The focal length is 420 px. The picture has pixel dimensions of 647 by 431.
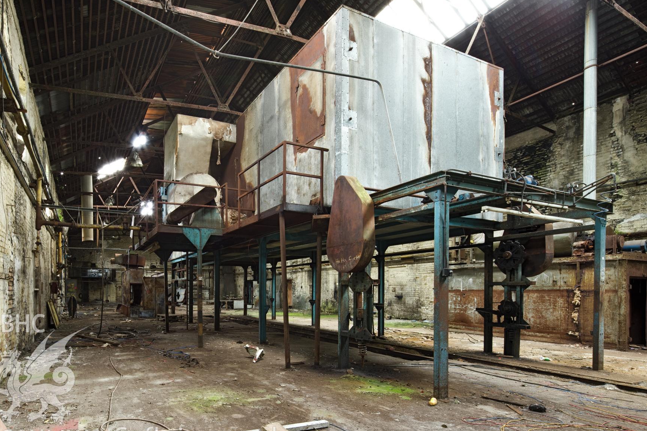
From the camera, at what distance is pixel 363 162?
7.66 m

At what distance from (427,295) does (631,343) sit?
7.68 meters

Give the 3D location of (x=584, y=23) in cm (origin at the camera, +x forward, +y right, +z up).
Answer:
(1221, 767, 564)

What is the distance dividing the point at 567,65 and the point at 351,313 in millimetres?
10702

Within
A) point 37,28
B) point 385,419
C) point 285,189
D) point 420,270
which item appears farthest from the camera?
point 420,270

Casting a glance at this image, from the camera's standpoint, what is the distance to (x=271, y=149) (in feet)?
28.7

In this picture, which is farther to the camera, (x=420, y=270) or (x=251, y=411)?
(x=420, y=270)

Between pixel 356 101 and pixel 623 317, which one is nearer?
pixel 356 101

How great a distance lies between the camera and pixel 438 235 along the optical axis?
5650mm

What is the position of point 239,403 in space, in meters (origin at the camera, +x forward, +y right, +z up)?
(5.33, -1.05, -2.38)

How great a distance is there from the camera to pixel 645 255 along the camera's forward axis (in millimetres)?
10385

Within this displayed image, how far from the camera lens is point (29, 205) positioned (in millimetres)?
11047

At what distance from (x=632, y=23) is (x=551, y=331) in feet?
29.4

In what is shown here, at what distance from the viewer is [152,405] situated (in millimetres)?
5202

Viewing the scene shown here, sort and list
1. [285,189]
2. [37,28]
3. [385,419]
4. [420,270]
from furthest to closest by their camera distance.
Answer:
[420,270]
[37,28]
[285,189]
[385,419]

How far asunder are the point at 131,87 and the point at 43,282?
6.65m

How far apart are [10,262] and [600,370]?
397 inches

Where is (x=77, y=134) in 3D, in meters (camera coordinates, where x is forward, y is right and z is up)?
(16.24, -9.31, 3.05)

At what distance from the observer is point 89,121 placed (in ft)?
50.7

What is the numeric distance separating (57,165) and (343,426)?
17.7m

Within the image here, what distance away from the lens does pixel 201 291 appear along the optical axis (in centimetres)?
1000

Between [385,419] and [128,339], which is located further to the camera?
[128,339]

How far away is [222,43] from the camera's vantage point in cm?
1542
